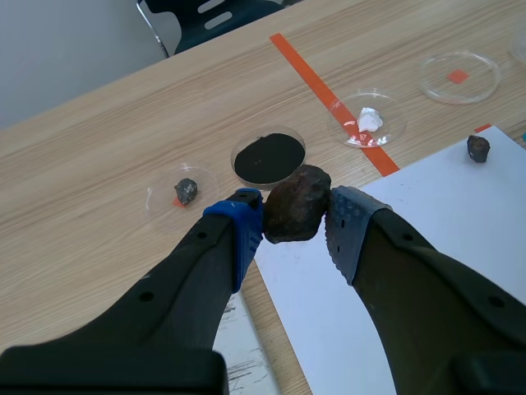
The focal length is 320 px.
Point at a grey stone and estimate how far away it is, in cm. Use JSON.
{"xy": [186, 190], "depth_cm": 36.2}
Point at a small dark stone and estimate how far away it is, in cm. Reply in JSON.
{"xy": [478, 148], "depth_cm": 31.7}
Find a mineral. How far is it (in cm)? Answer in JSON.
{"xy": [297, 202], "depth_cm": 14.3}
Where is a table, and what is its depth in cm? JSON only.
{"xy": [82, 248], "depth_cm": 37.0}
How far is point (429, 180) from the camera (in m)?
0.329
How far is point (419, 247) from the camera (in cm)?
9.9
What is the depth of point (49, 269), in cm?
36.3
